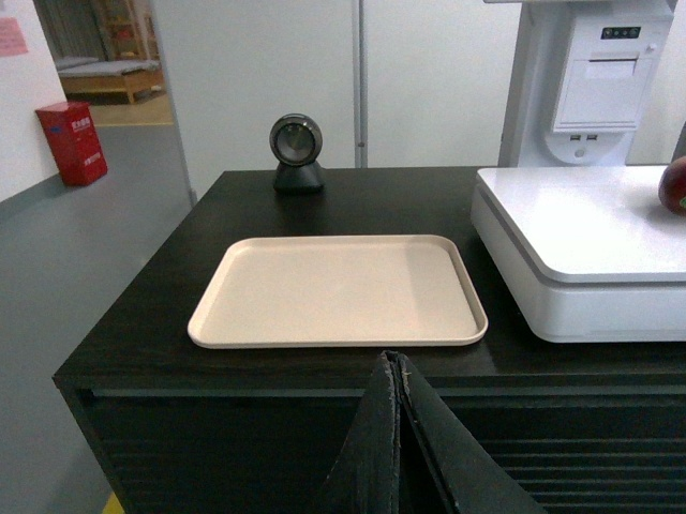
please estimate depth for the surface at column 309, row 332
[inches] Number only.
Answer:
17.3
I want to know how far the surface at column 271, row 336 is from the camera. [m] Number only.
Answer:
0.436
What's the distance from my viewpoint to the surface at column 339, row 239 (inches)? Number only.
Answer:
23.8
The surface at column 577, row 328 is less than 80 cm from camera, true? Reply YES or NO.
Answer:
YES.
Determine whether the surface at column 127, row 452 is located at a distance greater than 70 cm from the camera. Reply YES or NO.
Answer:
NO.
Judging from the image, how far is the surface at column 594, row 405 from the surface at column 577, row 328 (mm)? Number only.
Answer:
73
